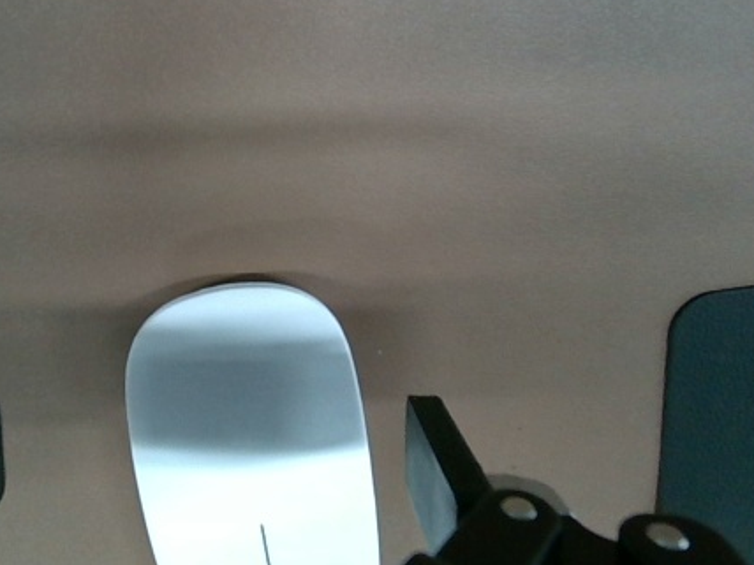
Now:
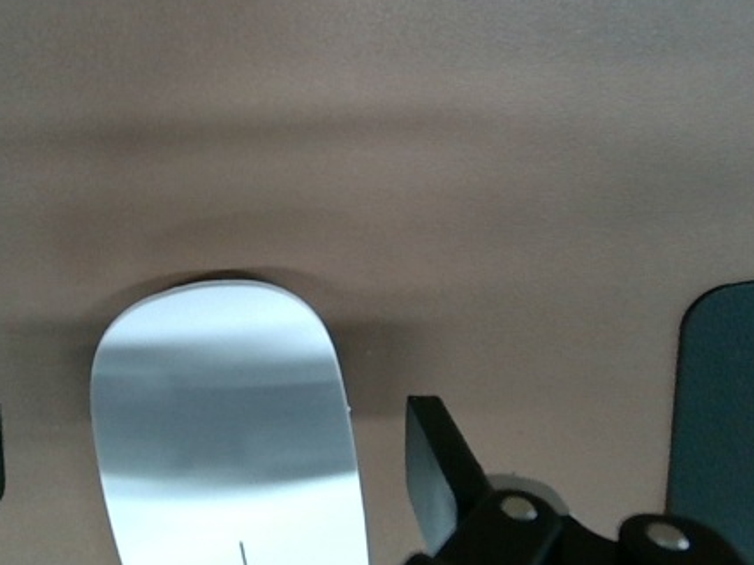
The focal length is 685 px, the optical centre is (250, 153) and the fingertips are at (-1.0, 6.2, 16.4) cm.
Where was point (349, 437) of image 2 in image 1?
[361, 426]
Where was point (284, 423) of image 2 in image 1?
[302, 414]
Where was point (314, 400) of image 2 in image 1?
[330, 394]
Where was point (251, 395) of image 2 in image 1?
[271, 388]
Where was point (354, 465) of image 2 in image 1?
[366, 452]
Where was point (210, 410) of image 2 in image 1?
[234, 402]
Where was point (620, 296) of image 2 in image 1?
[612, 301]
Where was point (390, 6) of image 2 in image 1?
[401, 34]
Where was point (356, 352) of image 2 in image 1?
[368, 351]
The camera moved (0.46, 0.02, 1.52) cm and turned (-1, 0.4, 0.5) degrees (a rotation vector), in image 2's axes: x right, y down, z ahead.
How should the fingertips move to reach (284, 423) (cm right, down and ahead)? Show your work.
Match in image 1: (302, 414)
Lens distortion: small
Corrected for the turn = (302, 414) rotated by (1, -0.4, -0.5) degrees = (299, 400)
Disparity in y = 400 − 423 = -23 px
Pixels from centre = 400 − 153 = 247 px
Depth = (focal length × move down − pixels from centre × move ahead) / disparity = (685 × 0.02 − 247 × 1.52) / (-23) = (13.7 − 375.44) / (-23) = -361.74 / (-23) = 15.7 cm
Right of the camera = (x − centre x) × depth / focal length = (284 − 250) × 15.7 / 685 = 0.8 cm
Down from the camera = (y − centre y) × depth / focal length = (423 − 153) × 15.7 / 685 = 6.2 cm
Offset = (right, down, depth) − fingertips = (0.8, 6.2, 15.7) − (-1.0, 6.2, 16.4) = (1.8, 0.0, -0.7) cm
Between the fingers? yes
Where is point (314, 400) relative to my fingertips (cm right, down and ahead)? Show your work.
Match in image 1: (330, 394)
Lens distortion: small
Corrected for the turn = (330, 394) rotated by (1, -0.4, -0.5) degrees = (327, 380)
Disparity in y = 380 − 400 = -20 px
Pixels from centre = 380 − 153 = 227 px
Depth = (focal length × move down − pixels from centre × move ahead) / disparity = (685 × 0.02 − 227 × 1.52) / (-20) = (13.7 − 345.04) / (-20) = -331.34 / (-20) = 16.6 cm
Right of the camera = (x − centre x) × depth / focal length = (314 − 250) × 16.6 / 685 = 1.6 cm
Down from the camera = (y − centre y) × depth / focal length = (400 − 153) × 16.6 / 685 = 6.0 cm
Offset = (right, down, depth) − fingertips = (1.6, 6.0, 16.6) − (-1.0, 6.2, 16.4) = (2.6, -0.2, 0.2) cm
Between the fingers? maybe
